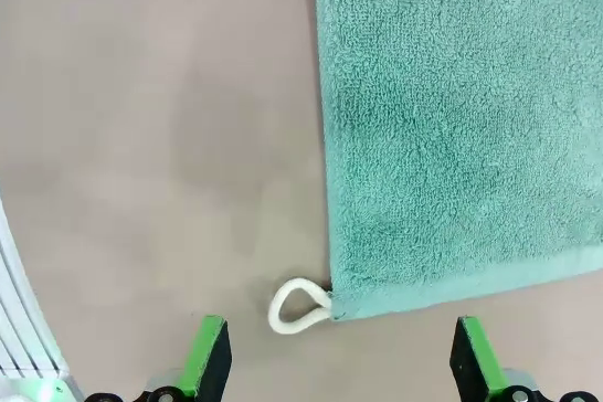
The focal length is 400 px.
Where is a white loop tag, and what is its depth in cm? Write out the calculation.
Location: (283, 327)
Edge pixels: (269, 317), (325, 291)
Span in pixels = sqrt((325 - 269)^2 + (317 - 291)^2) = 62 px
Actual span ≈ 2.9 cm
Depth = focal length * actual span / span in pixels = 400 * 2.9 / 62 = 18.7 cm
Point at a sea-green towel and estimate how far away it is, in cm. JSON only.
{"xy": [500, 84], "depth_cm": 15.6}
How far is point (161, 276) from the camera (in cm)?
16.9
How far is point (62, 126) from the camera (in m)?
0.135
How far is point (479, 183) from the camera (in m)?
0.173
